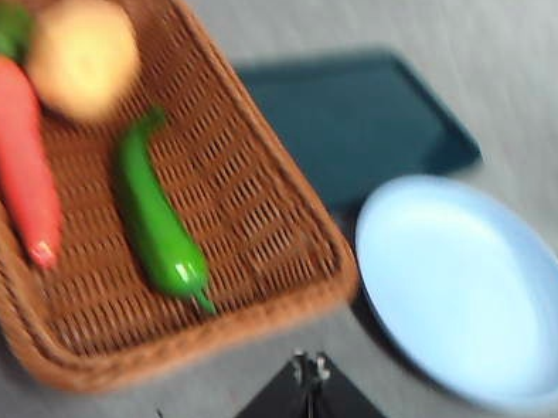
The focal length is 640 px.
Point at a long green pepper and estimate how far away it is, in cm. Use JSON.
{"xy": [156, 217], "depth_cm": 37.1}
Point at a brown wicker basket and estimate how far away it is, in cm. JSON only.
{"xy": [274, 207], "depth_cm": 41.2}
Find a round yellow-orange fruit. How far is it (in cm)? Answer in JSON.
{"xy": [84, 54], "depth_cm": 39.1}
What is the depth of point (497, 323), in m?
0.498
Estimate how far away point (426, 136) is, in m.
0.601
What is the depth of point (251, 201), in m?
0.422
